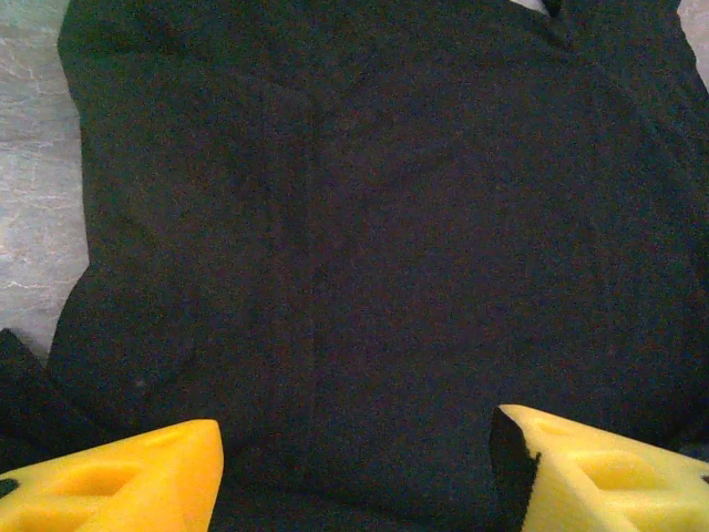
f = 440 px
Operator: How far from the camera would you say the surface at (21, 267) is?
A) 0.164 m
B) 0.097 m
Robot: A) 0.164 m
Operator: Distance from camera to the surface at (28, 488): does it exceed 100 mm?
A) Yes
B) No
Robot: B) No
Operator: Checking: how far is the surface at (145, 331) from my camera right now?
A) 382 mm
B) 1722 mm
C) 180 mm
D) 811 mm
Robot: C) 180 mm
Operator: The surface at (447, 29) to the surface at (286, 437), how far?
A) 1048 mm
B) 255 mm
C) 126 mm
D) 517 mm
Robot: B) 255 mm
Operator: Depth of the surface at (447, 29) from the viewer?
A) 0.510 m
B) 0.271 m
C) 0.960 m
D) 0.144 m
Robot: B) 0.271 m
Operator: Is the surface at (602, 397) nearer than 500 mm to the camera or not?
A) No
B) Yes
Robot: B) Yes
